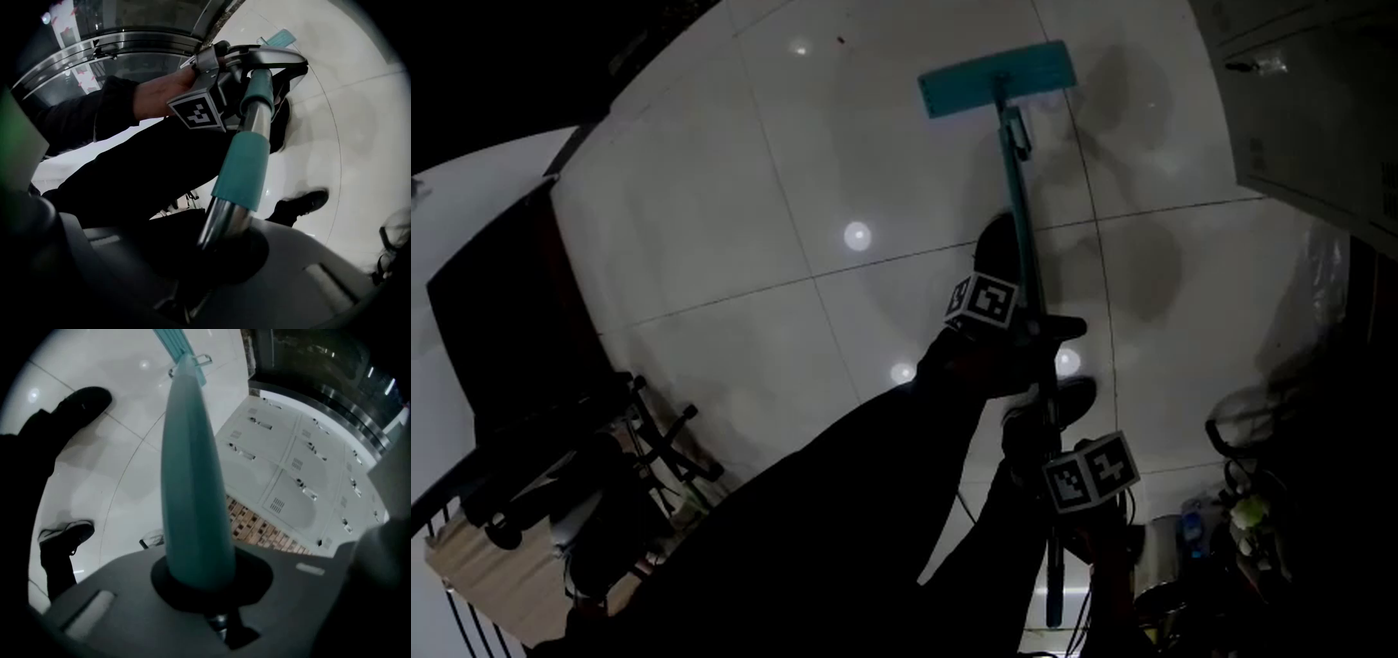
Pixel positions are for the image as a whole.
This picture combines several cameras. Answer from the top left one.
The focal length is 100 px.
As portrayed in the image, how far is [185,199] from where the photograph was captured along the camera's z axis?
1786mm

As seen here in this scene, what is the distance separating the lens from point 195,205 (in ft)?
5.698

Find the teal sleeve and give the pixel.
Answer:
[247, 161]
